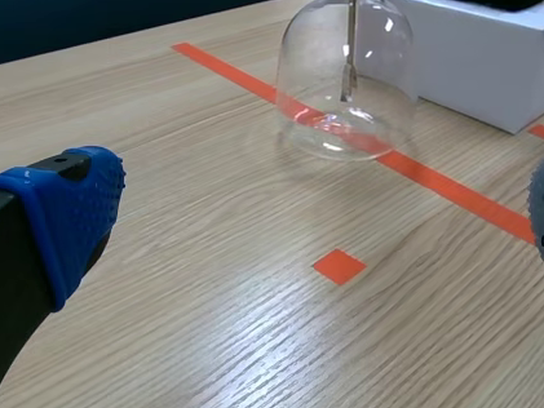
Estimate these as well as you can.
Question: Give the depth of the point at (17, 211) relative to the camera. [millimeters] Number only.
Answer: 84

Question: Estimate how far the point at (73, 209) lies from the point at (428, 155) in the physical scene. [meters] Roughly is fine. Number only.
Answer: 0.29

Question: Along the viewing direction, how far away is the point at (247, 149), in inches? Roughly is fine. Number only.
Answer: 14

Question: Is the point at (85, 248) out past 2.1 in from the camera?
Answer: yes

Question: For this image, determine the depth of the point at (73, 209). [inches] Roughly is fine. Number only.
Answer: 4

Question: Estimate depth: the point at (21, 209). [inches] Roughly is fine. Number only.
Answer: 3

